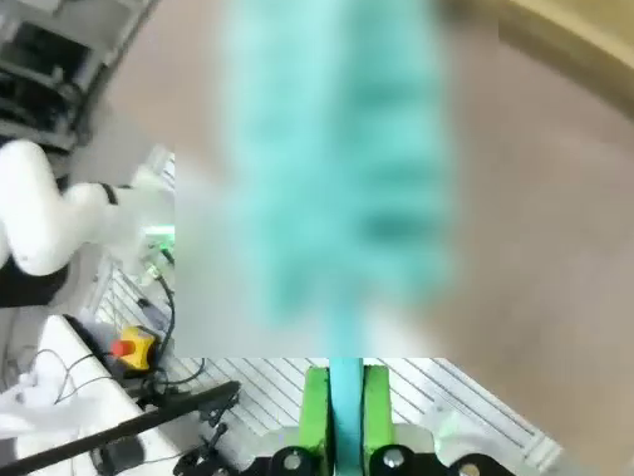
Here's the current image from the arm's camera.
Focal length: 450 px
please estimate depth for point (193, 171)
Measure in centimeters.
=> The depth is 78.7 cm.
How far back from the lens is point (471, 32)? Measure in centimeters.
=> I'd say 60.6 cm.
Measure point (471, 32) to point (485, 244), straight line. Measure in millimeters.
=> Roughly 318 mm in a straight line.
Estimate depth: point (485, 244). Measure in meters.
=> Point (485, 244) sits about 0.589 m away.
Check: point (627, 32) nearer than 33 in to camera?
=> yep
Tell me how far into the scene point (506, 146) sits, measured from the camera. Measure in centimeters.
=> I'd estimate 58.2 cm.
